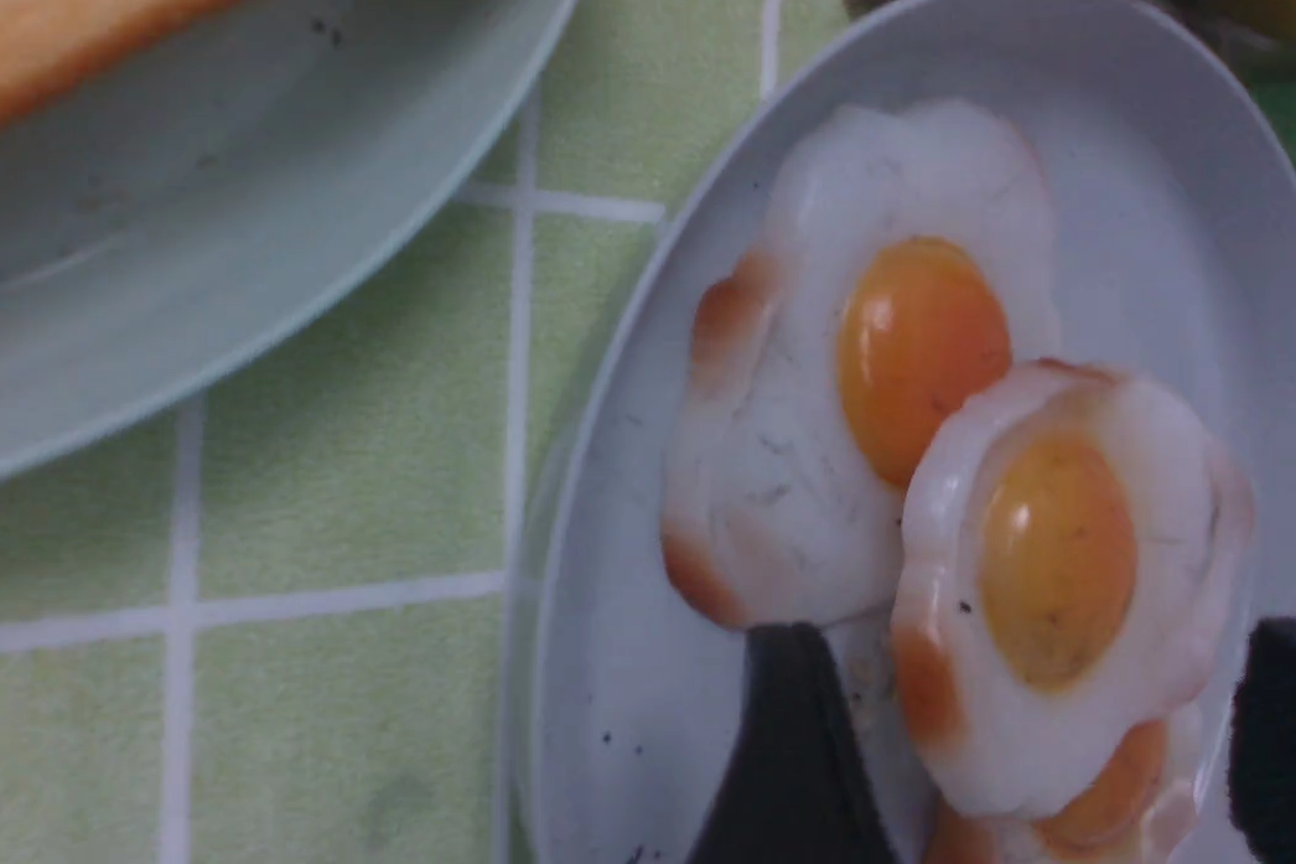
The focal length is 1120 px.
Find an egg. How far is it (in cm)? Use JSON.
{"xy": [880, 308], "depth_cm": 17.3}
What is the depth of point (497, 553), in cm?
15.6
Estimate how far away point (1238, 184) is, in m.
0.220
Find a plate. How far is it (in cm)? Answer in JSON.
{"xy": [1193, 298], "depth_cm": 23.9}
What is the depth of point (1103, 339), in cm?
22.8
